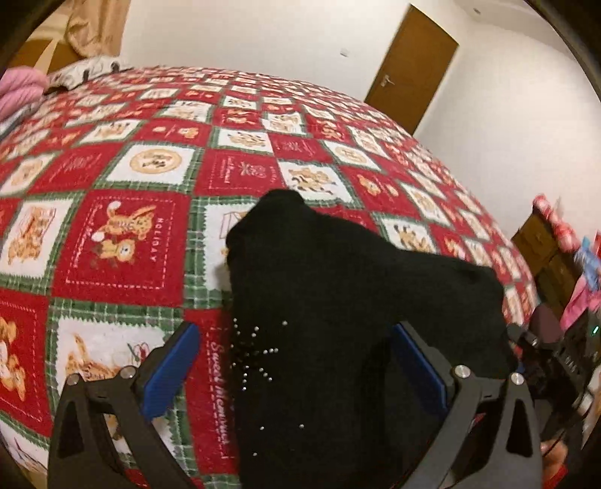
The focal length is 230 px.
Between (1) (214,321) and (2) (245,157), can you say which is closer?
(1) (214,321)

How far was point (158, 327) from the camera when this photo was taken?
4.04 inches

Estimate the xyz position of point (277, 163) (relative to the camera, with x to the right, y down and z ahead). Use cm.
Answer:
(-1.9, -10.7, 25.1)

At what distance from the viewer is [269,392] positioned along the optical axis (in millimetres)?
85

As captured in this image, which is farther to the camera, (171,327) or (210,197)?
(210,197)

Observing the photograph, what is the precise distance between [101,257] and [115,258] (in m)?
0.011

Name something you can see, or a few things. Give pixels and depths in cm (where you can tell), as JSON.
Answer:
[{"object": "black pants", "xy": [338, 301], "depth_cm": 11.0}, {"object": "wooden dresser", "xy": [541, 241]}, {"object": "brown door", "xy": [409, 68]}]

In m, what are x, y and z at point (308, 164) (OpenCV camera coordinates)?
(0.018, -0.114, 0.272)

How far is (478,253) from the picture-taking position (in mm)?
288

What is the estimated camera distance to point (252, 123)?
1.089 feet

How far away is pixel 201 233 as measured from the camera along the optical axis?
148 mm

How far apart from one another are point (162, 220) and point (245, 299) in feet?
0.297

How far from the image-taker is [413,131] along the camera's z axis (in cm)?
241.1

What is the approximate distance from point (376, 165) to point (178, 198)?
306mm

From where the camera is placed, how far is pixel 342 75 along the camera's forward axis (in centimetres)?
180.2

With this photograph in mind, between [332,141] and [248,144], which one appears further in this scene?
[332,141]

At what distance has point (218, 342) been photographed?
112 mm

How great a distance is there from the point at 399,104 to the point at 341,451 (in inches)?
119.84
